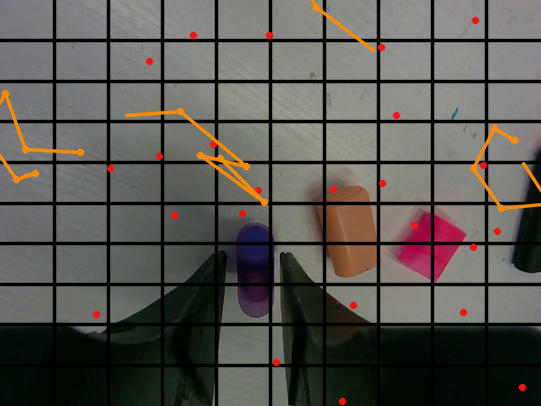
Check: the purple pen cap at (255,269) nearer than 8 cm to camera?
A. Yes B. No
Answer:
B
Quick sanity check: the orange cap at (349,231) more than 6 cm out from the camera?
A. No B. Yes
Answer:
B
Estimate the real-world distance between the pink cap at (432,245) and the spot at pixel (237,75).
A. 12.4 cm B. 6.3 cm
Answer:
A
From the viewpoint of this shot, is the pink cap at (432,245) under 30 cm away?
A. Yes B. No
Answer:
A
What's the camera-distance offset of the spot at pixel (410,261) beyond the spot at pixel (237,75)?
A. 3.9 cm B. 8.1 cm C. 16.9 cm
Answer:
A
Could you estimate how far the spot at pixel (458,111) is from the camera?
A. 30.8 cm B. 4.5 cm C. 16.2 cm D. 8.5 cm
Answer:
C
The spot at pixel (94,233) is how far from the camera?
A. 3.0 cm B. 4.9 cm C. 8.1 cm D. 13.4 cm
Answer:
D
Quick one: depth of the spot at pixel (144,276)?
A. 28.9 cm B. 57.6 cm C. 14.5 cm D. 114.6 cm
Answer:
C
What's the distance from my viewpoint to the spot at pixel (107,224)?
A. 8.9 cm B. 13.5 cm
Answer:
B
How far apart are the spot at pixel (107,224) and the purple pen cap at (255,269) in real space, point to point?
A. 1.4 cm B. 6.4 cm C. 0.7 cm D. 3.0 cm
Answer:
B
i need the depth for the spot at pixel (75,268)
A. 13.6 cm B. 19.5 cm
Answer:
A
